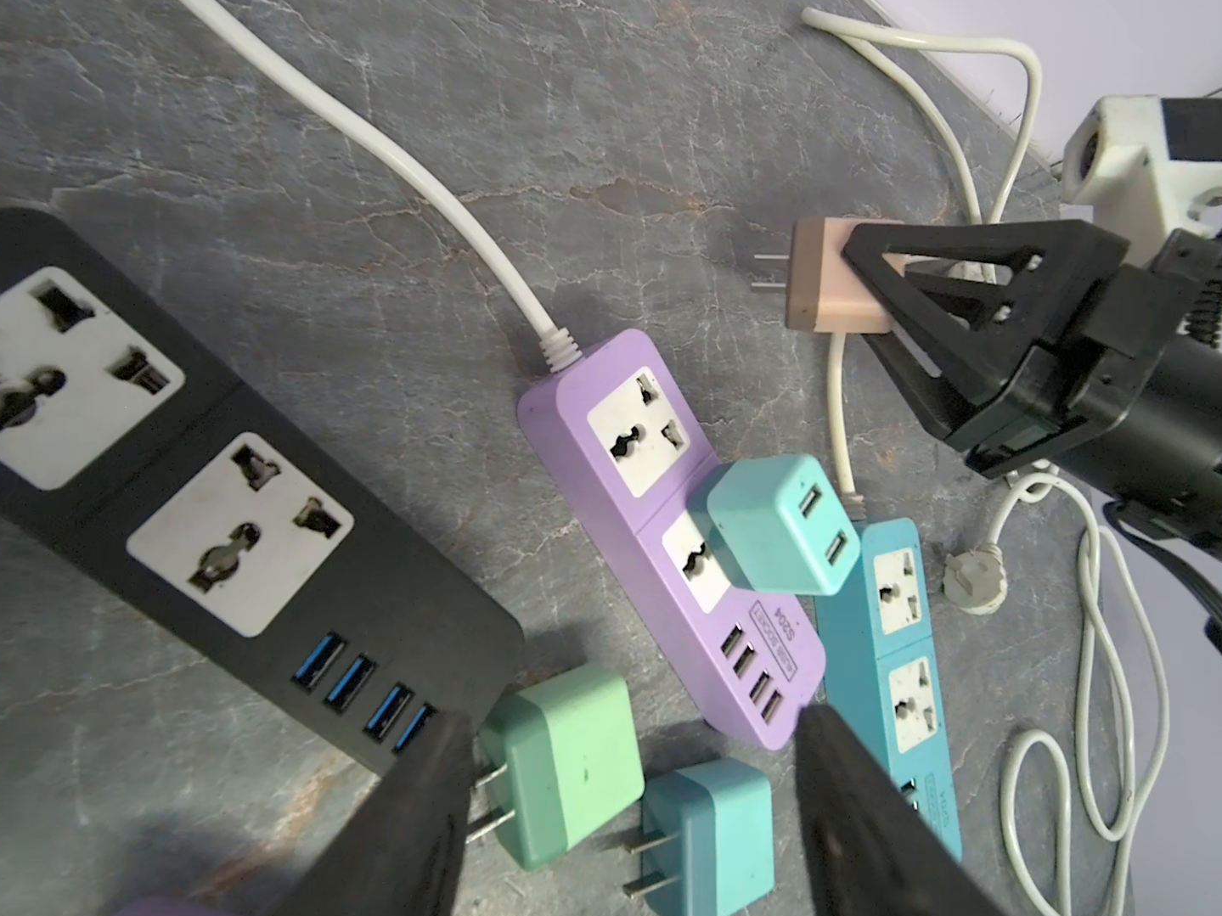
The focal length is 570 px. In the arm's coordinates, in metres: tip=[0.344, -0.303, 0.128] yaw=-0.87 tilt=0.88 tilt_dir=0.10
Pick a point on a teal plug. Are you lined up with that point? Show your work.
Teal plug: pixel (706, 806)
Going straight down, the gripper lands at: (452, 671)
Error right in the image ~ 0.097 m
Error up in the image ~ -0.053 m
Image right, in the arm's axes = (cos(yaw), sin(yaw)) = (cos(-0.87), sin(-0.87)) = (0.645, -0.764)
Image up, in the arm's axes = (-sin(yaw), cos(yaw)) = (0.764, 0.645)
Move = error right * image right + error up * image up = 0.097 * (0.645, -0.764) + (-0.053) * (0.764, 0.645) = (0.022, -0.108) m
Goal = tip + move = (0.344, -0.303) + (0.022, -0.108) = (0.366, -0.411) m
Length of the move = sqrt(0.022**2 + (-0.108)**2) = 0.110 m
Lined up (within 0.02 m)? 0.110 >= 0.02, so no
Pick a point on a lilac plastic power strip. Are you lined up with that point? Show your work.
Lilac plastic power strip: pixel (757, 629)
Going straight down, the gripper lands at: (452, 671)
Error right in the image ~ 0.120 m
Error up in the image ~ 0.003 m
Image right, in the arm's axes = (cos(yaw), sin(yaw)) = (cos(-0.87), sin(-0.87)) = (0.645, -0.764)
Image up, in the arm's axes = (-sin(yaw), cos(yaw)) = (0.764, 0.645)
Move = error right * image right + error up * image up = 0.120 * (0.645, -0.764) + 0.003 * (0.764, 0.645) = (0.080, -0.090) m
Goal = tip + move = (0.344, -0.303) + (0.080, -0.090) = (0.424, -0.393) m
Length of the move = sqrt(0.080**2 + (-0.090)**2) = 0.120 m
Lined up (within 0.02 m)? 0.120 >= 0.02, so no
